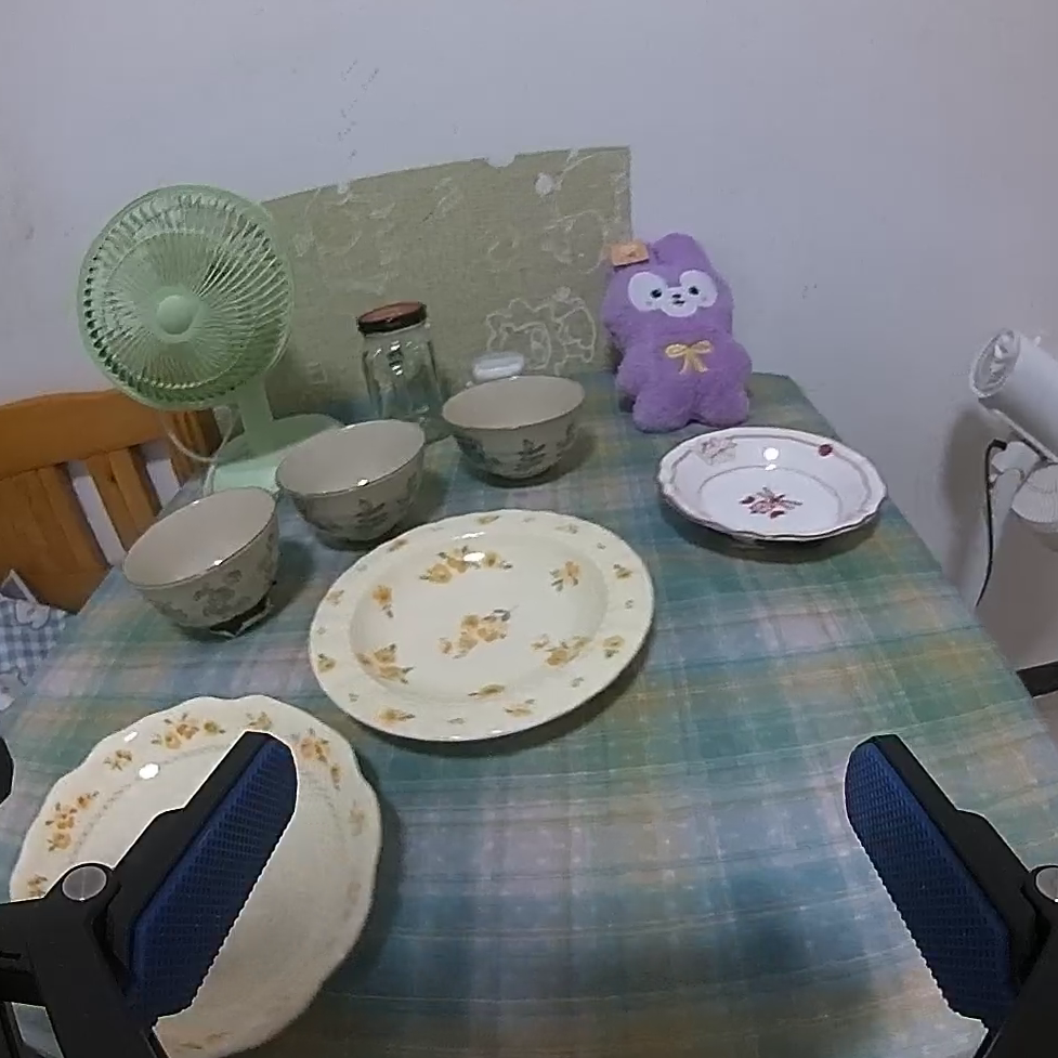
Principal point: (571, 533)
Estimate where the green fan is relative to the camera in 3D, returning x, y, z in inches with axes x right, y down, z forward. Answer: (-12.8, -9.1, 18.4)
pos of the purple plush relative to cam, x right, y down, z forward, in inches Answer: (3.9, -9.4, 24.7)
